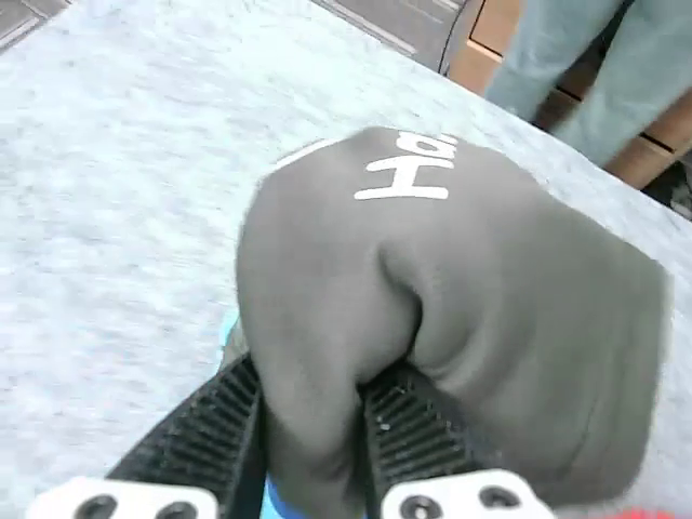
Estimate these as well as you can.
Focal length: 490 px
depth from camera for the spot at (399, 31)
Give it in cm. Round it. roughly 125 cm
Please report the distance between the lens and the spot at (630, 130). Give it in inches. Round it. roughly 32 in
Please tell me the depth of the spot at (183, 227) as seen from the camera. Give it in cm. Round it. roughly 31 cm
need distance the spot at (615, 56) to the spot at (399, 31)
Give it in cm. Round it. roughly 61 cm
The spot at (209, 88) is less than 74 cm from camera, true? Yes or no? yes
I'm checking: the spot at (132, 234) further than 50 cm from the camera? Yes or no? no
